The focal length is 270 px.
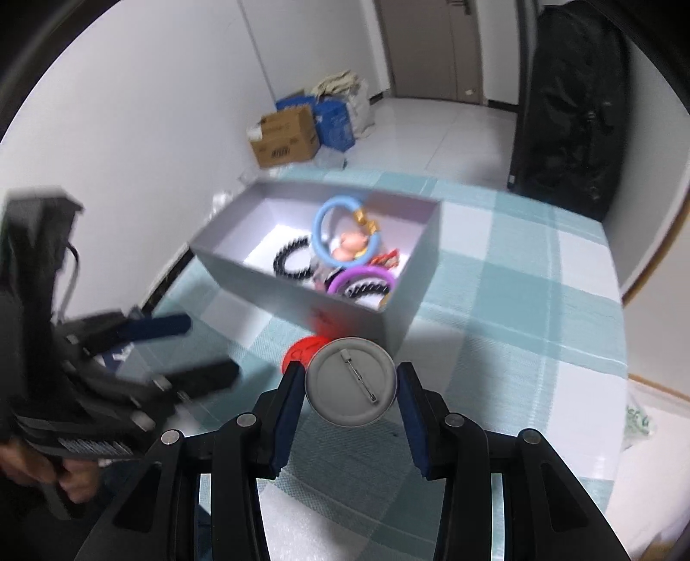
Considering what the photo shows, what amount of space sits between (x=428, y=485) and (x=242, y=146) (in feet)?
4.268

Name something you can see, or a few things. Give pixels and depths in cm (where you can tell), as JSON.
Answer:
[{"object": "blue ring", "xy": [345, 235]}, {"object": "grey box", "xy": [345, 302], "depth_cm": 12.4}, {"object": "round pin badge", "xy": [350, 380], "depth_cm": 11.3}, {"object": "purple ring", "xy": [362, 281]}, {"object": "counter", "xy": [517, 311], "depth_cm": 16.6}, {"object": "black coiled hair tie", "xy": [293, 261]}]

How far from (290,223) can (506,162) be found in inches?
49.57

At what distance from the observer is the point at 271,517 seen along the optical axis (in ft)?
0.378

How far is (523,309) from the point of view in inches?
6.53

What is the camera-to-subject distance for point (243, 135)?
966 millimetres

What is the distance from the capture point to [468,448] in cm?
6.1

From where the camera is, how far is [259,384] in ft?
0.568

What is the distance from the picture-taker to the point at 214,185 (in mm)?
956

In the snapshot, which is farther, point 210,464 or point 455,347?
point 455,347

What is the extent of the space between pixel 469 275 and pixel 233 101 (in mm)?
1225

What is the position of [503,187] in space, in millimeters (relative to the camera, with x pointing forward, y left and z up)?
(897, -627, 462)

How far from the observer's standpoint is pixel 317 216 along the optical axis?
0.206 m

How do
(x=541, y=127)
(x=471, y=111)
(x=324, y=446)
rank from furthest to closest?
1. (x=471, y=111)
2. (x=541, y=127)
3. (x=324, y=446)

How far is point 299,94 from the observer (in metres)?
1.142

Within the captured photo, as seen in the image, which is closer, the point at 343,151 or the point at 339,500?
the point at 339,500

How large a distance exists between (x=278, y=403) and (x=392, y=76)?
103.77 inches

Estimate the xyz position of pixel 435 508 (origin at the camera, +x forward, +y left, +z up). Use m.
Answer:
(0.107, -0.046, -0.114)
